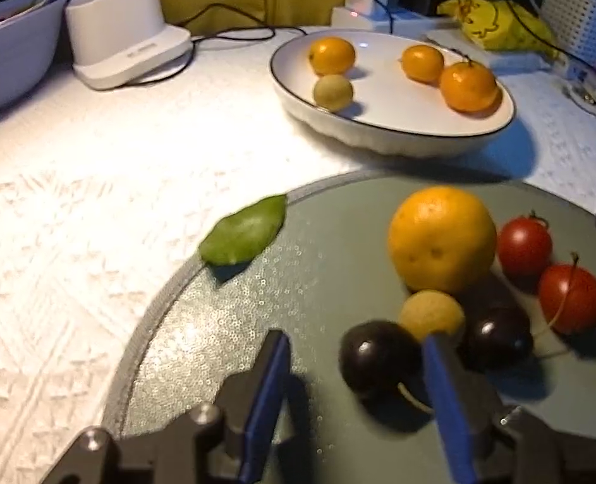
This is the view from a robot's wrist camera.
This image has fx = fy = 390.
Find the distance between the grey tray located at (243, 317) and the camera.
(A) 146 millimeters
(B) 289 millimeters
A

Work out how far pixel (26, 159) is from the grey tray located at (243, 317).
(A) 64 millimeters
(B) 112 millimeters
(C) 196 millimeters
C

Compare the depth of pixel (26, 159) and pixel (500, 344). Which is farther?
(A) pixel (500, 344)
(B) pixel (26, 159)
B

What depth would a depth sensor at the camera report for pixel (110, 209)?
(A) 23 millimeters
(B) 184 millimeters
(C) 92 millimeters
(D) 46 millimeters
B

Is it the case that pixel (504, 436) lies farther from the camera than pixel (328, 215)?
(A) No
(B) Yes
A

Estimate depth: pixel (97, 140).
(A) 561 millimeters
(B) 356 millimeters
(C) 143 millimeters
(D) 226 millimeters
D

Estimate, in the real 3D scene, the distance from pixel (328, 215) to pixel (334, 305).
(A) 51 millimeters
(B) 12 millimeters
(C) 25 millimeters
A

